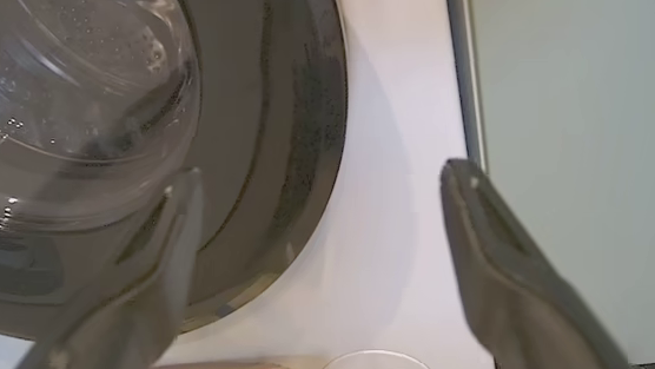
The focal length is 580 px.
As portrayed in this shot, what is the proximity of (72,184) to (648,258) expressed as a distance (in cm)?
44.9

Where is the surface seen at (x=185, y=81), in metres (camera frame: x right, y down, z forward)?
(-0.094, -0.068, 0.378)

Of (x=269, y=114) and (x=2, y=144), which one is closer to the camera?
(x=269, y=114)

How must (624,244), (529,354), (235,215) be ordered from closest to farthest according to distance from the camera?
(529,354)
(235,215)
(624,244)

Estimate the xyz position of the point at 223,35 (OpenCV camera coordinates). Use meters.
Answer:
(-0.060, -0.085, 0.322)

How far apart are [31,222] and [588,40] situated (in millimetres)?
421

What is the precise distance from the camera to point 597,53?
344mm

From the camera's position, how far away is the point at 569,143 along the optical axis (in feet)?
1.26

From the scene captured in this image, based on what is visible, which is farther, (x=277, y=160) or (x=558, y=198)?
(x=558, y=198)

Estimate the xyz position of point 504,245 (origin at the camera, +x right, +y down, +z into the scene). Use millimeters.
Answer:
(25, 8, 83)

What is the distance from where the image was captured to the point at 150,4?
0.35 meters

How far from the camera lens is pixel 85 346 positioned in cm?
7.4

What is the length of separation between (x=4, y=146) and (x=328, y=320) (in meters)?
0.29

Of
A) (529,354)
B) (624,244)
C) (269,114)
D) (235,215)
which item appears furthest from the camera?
(624,244)

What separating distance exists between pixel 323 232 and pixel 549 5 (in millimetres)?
228

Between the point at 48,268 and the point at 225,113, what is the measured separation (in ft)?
0.69

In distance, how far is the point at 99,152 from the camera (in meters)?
0.44

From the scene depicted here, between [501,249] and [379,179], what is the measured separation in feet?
1.08

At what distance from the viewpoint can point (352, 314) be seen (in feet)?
1.64

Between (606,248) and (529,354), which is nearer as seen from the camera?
(529,354)

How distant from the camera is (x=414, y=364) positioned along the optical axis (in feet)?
1.76

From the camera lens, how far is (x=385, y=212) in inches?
16.93

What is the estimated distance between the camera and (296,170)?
0.36 metres
